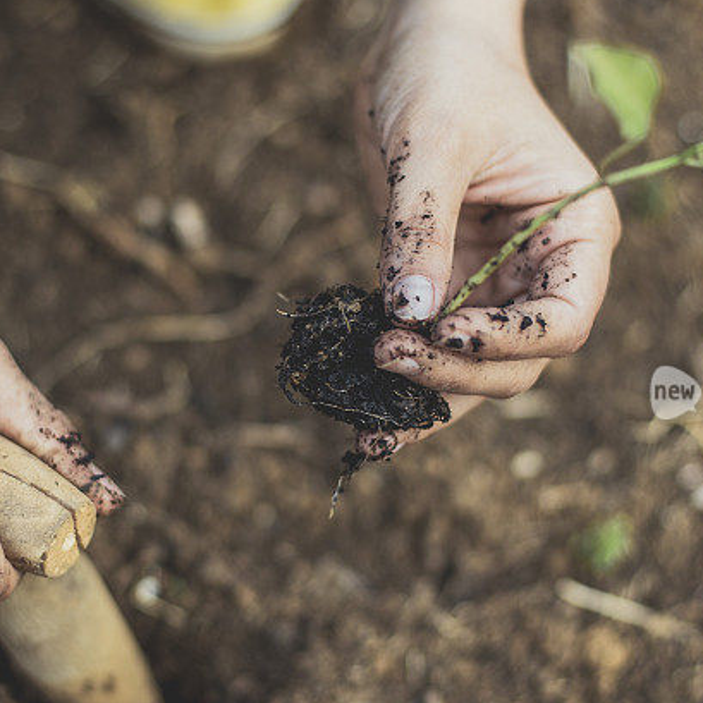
how long the clump of dark soil is? Report lengths in cm. No need to be exact. Just the number. 5
How far away from the viewer does the plant stem near x=650, y=171 sit? Report lengths in cm. No need to be exact. Just the number. 37
How far does the clump of dark soil lie from the point of view of this shot? Report lengths in cm. No need to be exact. Just the number. 38
